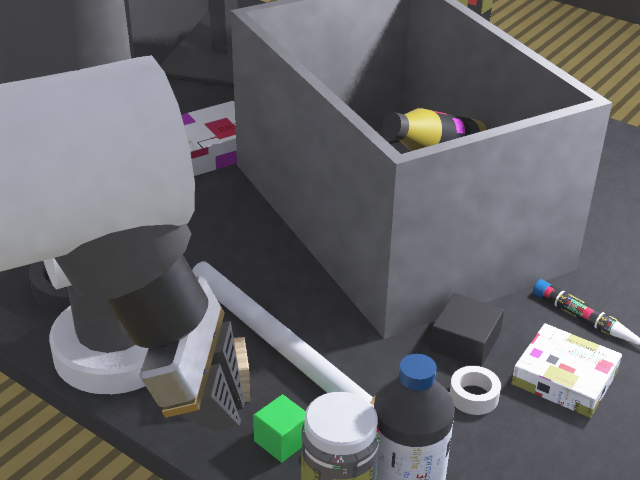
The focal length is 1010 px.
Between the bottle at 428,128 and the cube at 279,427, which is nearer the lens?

That's the cube.

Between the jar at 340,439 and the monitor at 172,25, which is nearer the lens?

That's the jar.

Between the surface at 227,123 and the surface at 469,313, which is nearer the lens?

That's the surface at 469,313.

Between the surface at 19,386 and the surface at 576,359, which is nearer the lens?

That's the surface at 576,359.

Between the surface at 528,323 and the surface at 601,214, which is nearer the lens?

That's the surface at 528,323.

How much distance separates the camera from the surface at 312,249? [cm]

It's about 118.8 cm away.

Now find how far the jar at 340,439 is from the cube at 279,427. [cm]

About 12.5 cm apart.

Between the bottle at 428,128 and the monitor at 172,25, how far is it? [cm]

About 45.4 cm.

